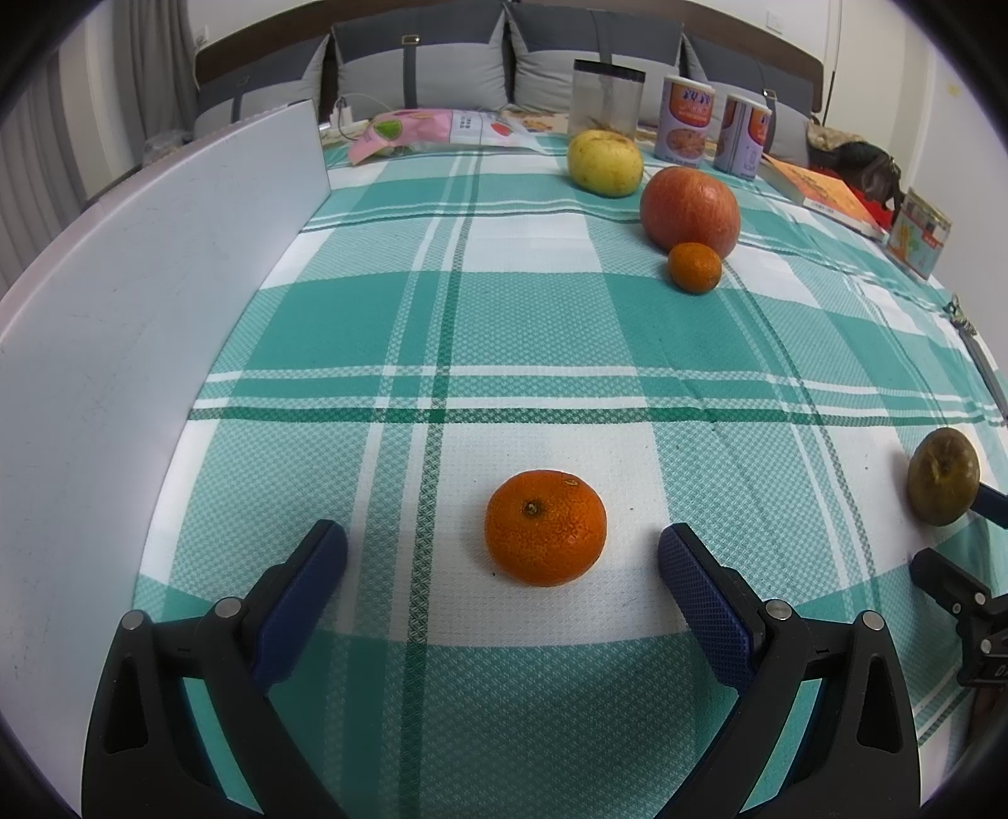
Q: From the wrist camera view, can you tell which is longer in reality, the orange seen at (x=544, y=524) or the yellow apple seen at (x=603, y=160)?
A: the yellow apple
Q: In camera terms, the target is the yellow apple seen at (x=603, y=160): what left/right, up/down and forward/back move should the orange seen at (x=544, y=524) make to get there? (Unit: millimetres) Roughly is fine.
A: 70 millimeters to the right, 227 millimeters up, 155 millimeters forward
